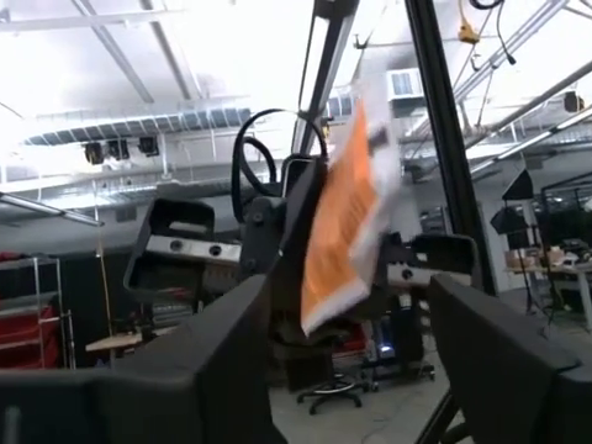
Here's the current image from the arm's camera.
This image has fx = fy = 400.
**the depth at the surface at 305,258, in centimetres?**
16.1 centimetres

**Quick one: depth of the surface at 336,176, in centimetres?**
13.5 centimetres

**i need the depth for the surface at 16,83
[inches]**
142.9 inches

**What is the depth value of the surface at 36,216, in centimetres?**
514.9 centimetres

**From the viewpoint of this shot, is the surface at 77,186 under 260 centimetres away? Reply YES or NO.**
NO

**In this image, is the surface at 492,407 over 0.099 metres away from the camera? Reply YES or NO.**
NO

